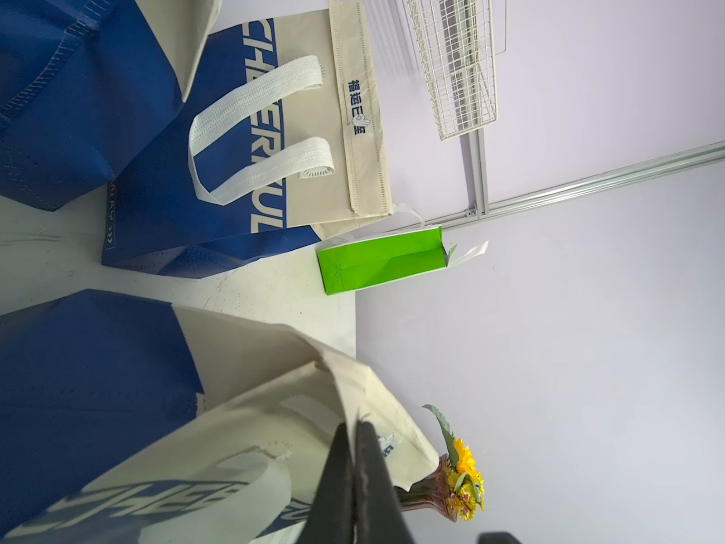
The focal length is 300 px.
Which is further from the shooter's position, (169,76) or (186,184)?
(186,184)

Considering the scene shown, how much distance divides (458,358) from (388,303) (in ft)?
0.80

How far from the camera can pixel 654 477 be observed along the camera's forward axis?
581mm

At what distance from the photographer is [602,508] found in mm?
593

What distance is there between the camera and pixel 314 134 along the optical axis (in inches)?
10.59

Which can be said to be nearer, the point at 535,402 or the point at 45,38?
the point at 45,38

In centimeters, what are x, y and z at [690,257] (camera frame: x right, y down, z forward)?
(72.3, -3.1, 68.6)

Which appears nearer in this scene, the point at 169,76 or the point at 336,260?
the point at 169,76

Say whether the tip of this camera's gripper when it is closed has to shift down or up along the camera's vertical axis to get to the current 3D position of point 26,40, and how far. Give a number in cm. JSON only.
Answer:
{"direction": "up", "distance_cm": 16.2}

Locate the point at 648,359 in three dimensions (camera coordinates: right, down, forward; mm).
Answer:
(595, 170, 648)

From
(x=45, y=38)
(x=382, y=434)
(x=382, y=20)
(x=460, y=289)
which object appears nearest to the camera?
(x=382, y=434)

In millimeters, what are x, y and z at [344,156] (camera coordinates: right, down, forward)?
(-16, -92, 260)

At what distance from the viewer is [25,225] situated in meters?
0.23

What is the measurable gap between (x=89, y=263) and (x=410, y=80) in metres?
0.56

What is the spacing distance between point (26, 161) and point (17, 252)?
7.1 centimetres

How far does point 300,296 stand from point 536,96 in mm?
600

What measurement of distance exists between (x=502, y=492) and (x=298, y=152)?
754 mm

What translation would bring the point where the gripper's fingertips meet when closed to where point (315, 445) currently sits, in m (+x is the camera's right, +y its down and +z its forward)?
(-0.017, 0.014, 0.024)

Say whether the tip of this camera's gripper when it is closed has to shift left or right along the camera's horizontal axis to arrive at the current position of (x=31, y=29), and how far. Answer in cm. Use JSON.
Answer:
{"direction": "left", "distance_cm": 16.6}

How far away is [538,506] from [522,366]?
25.6 cm

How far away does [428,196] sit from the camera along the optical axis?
85.3 centimetres

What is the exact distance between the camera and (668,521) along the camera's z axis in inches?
21.88

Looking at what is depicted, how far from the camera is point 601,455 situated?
621mm

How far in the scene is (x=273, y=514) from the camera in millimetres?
128

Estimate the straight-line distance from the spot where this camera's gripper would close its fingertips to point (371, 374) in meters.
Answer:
0.02

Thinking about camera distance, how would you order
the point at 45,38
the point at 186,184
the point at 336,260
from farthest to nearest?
the point at 336,260 > the point at 186,184 > the point at 45,38

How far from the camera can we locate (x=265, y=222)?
0.24 m
